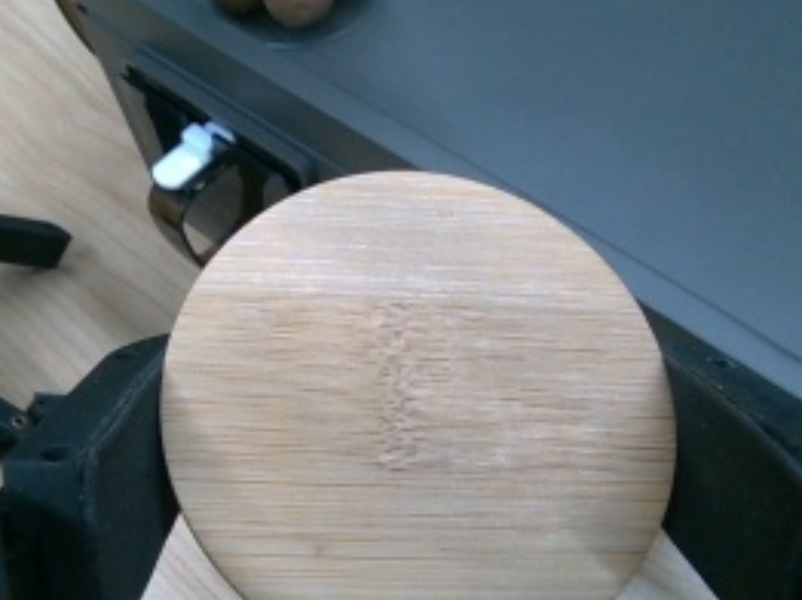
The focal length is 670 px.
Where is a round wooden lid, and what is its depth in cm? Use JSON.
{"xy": [420, 427], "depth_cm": 8.4}
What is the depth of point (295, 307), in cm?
8.5
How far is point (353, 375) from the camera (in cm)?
8.5
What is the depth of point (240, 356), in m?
0.085
